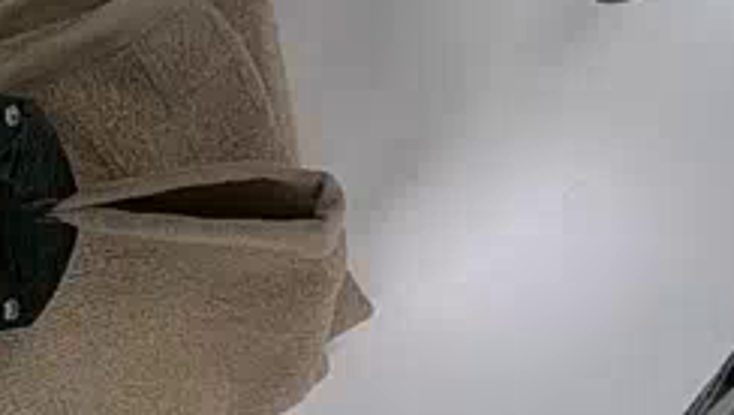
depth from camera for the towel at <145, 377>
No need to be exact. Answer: 25 centimeters
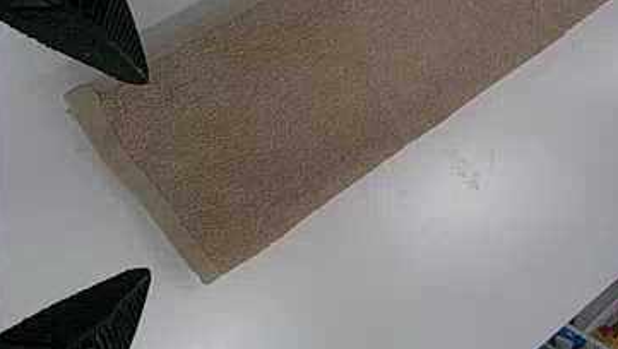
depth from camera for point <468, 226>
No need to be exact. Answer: 39 centimeters
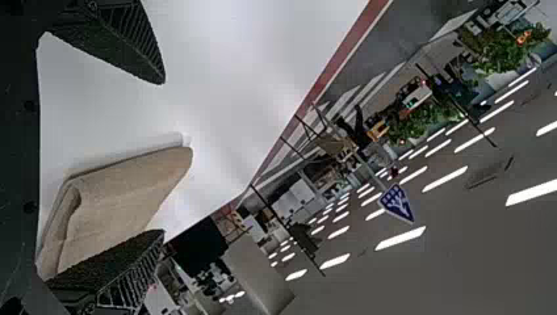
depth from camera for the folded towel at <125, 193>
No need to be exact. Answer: 39 centimeters
